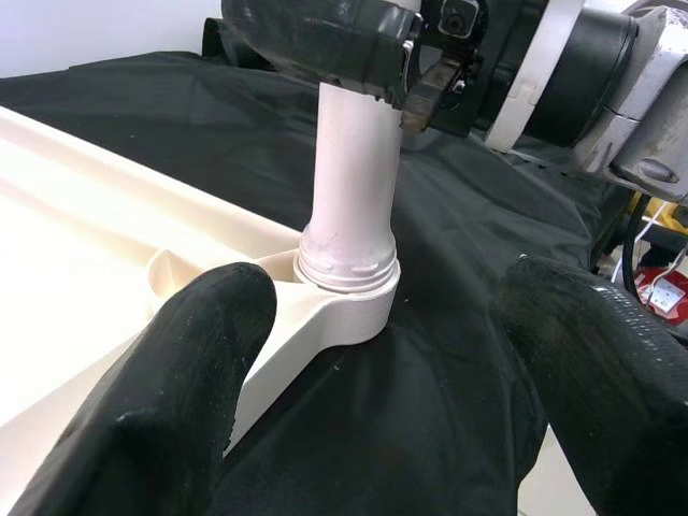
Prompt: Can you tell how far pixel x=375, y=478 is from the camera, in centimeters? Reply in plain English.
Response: Pixel x=375, y=478 appears at a camera distance of 16.4cm.

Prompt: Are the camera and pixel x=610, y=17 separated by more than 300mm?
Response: nope

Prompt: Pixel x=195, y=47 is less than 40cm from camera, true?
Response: nope

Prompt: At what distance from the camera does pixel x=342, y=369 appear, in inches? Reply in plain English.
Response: Seen from the camera, pixel x=342, y=369 lies at a depth of 8.1in.

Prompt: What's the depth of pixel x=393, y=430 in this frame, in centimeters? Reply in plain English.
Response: From the viewpoint of this photo, pixel x=393, y=430 is 18.1cm away.

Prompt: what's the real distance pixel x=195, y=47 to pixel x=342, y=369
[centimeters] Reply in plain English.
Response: In the real scene, pixel x=195, y=47 and pixel x=342, y=369 are separated by 65.3cm, point to point.

